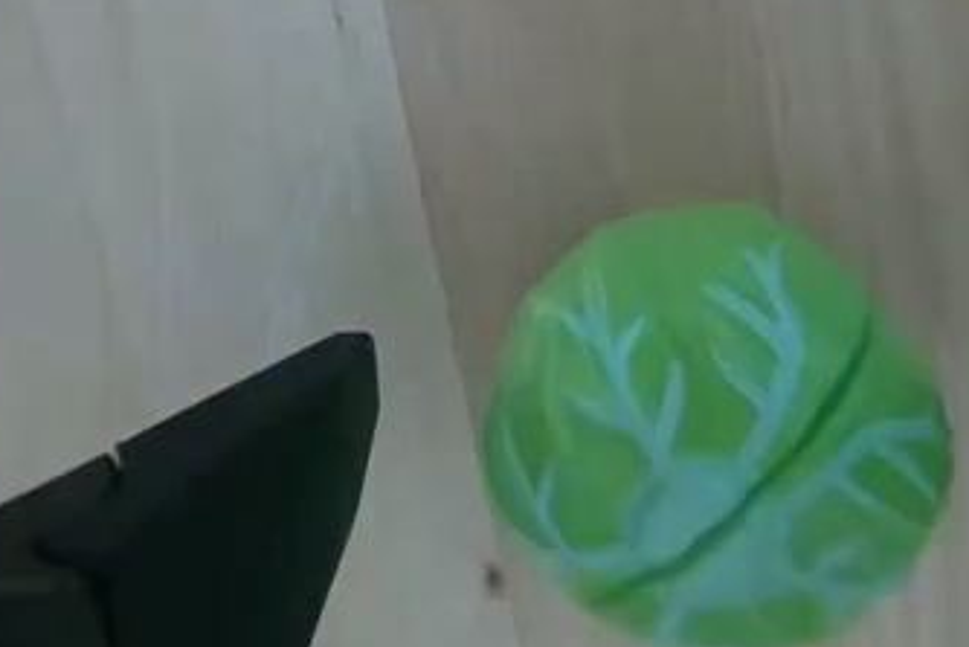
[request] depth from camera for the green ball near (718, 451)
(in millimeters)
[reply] about 90 millimeters
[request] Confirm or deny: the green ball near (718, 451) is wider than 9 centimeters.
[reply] no
